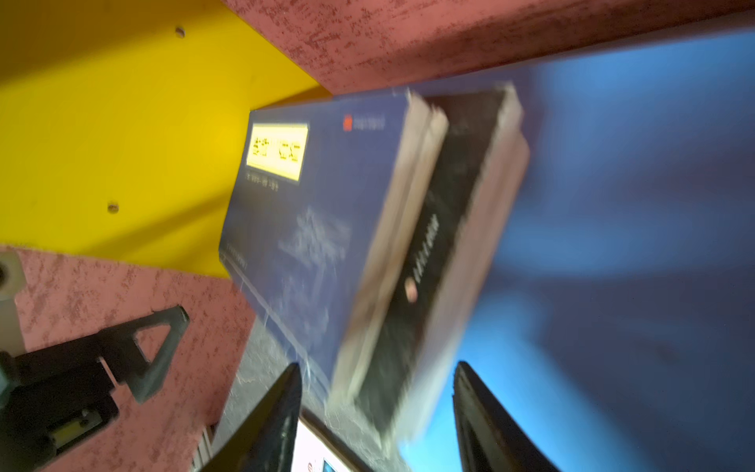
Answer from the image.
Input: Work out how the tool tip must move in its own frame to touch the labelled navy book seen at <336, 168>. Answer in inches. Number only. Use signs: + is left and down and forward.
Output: [0.7, -2.1, 2.8]
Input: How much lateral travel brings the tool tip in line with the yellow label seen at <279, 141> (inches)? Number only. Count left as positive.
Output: 2.5
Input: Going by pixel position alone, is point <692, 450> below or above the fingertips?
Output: below
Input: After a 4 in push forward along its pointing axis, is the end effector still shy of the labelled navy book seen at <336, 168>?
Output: no
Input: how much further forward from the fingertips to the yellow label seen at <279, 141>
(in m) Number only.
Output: 0.129
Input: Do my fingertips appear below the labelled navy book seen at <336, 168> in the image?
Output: yes
